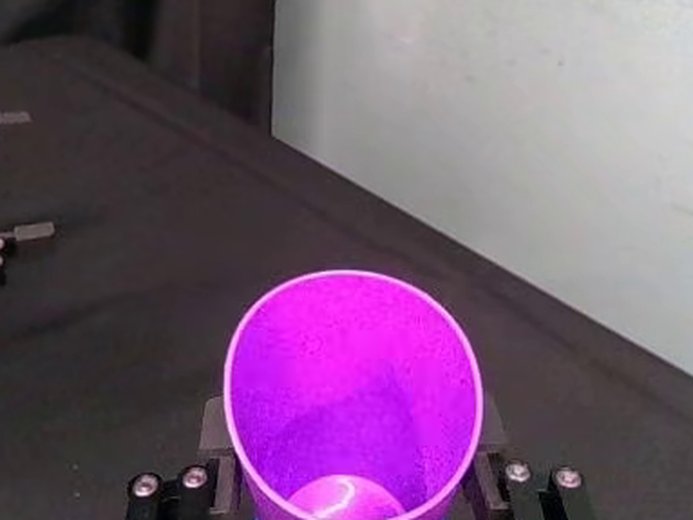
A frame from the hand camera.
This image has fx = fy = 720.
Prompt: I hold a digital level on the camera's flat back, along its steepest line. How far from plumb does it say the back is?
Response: 38 deg

